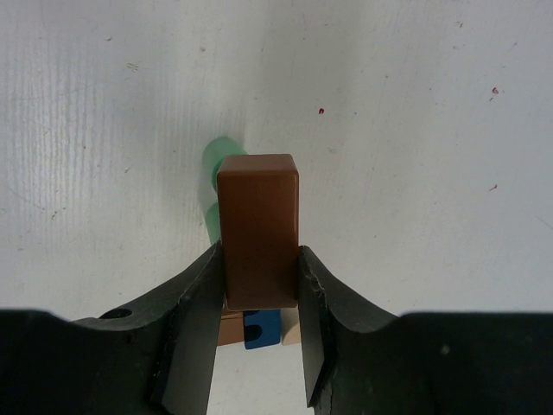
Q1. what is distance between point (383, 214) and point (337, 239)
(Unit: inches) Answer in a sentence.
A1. The distance separating point (383, 214) and point (337, 239) is roughly 1.9 inches.

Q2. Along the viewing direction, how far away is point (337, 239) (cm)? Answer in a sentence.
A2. Point (337, 239) sits 29.7 centimeters from the camera.

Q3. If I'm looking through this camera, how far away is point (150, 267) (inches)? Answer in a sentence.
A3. The range from the camera to point (150, 267) is 10.2 inches.

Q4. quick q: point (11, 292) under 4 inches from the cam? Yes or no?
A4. No

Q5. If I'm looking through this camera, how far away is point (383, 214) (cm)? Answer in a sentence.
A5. Looking through the camera, point (383, 214) is about 30.2 centimeters away.

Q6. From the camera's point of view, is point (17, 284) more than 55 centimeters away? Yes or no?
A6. No

